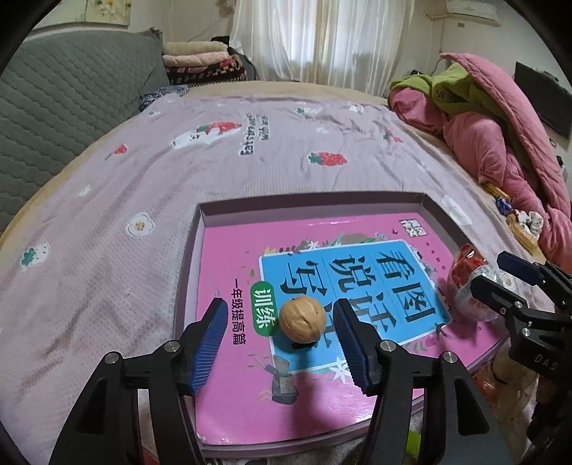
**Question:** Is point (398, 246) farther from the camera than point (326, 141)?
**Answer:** no

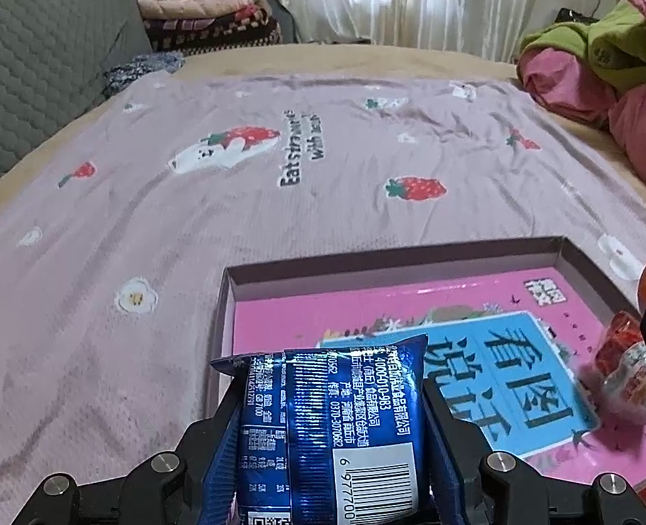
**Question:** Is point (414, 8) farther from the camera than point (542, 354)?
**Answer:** yes

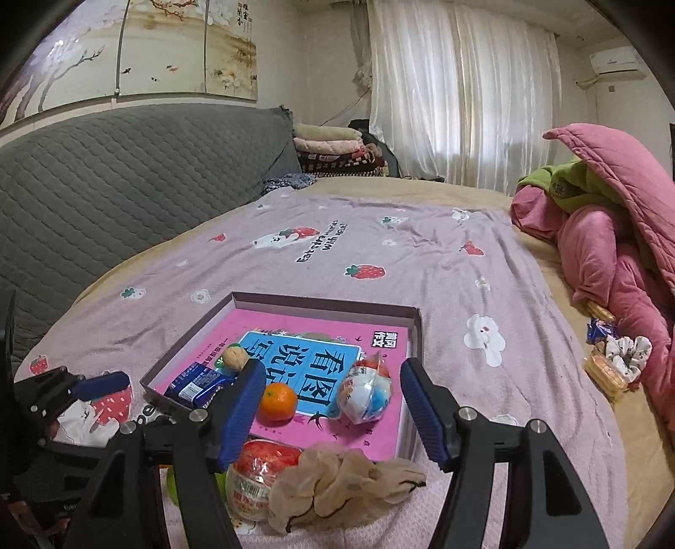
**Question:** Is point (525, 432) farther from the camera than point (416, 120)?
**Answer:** no

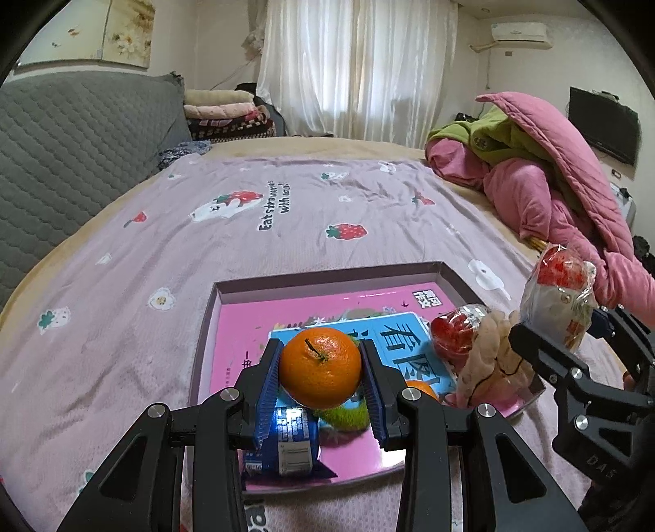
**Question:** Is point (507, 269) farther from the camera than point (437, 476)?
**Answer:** yes

